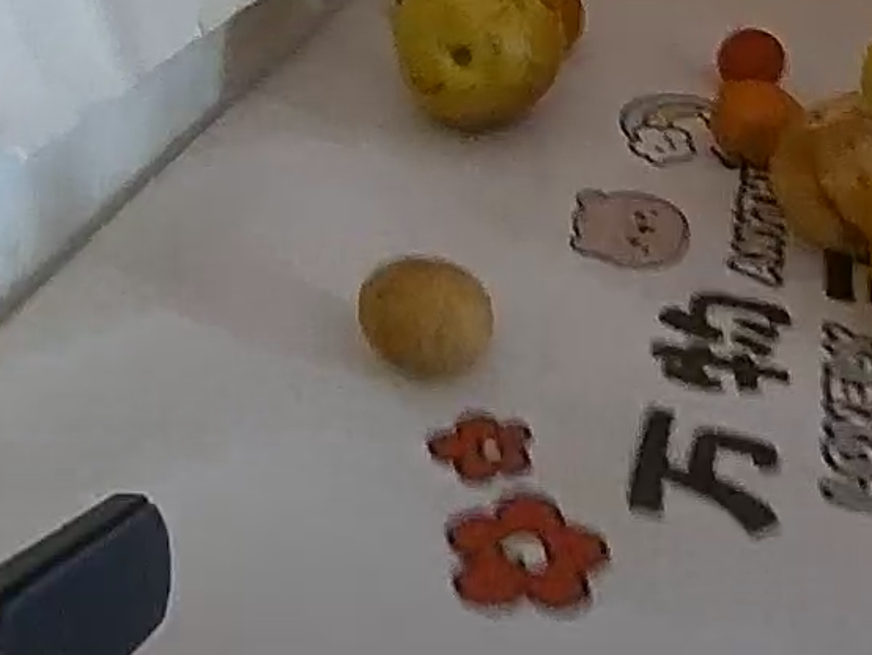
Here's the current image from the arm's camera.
If I tell someone standing where the camera is to look right of the small brown fruit seen at (x=427, y=317) to find the striped fruit seen at (x=857, y=156), is that correct advice?
Answer: Yes.
Measuring horizontal pixel position from the image's left edge, is the striped fruit seen at (x=857, y=156) nearer to that edge than the yellow-green pear-like fruit seen at (x=474, y=41)?
Answer: No.
Reading the picture upward from its lower edge, which comes last, the striped fruit seen at (x=857, y=156) or the small brown fruit seen at (x=427, y=317)?
Answer: The striped fruit.
